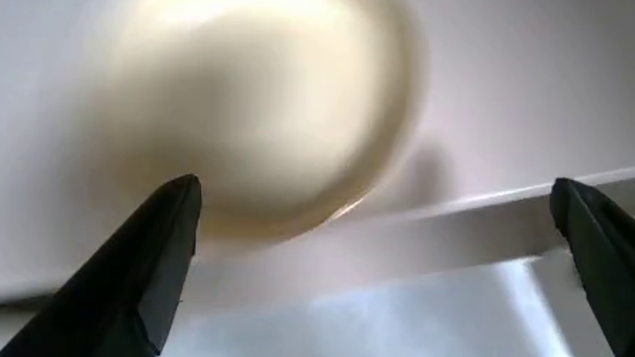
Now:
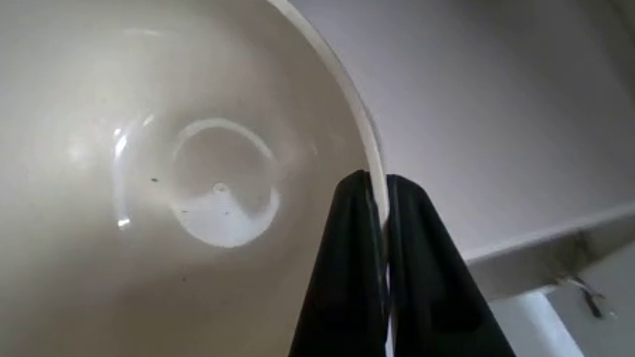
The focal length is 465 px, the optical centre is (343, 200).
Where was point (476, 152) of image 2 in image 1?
[522, 82]
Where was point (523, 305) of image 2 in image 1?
[499, 272]
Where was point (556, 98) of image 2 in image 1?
[615, 37]
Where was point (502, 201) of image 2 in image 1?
[542, 139]
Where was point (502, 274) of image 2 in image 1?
[489, 237]
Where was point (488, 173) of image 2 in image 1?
[531, 107]
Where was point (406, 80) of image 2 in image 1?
out of view
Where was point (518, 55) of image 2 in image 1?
out of view
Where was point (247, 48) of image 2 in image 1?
out of view
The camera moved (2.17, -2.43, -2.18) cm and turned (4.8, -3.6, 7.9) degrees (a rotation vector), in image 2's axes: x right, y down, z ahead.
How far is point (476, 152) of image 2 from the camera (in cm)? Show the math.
Match in image 1: (522, 82)
Lens distortion: small
Corrected for the turn = (522, 82) rotated by (-4.8, 3.6, -7.9) degrees = (537, 95)
Shift in x = 537 - 476 = 61 px
Pixels from centre = 537 - 343 = 194 px
Depth = (focal length * move right - pixels from centre * move ahead) / shift = (465 * 2.17 - 194 * (-2.18)) / 61 = (1009.05 - (-422.92)) / 61 = 1431.97 / 61 = 23.5 cm
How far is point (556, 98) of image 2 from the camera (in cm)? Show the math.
Match in image 1: (615, 37)
Lens distortion: small
Corrected for the turn = (615, 37) rotated by (-4.8, 3.6, -7.9) degrees = (624, 37)
Shift in x = 624 - 556 = 68 px
Pixels from centre = 624 - 343 = 281 px
Depth = (focal length * move right - pixels from centre * move ahead) / shift = (465 * 2.17 - 281 * (-2.18)) / 68 = (1009.05 - (-612.58)) / 68 = 1621.63 / 68 = 23.8 cm
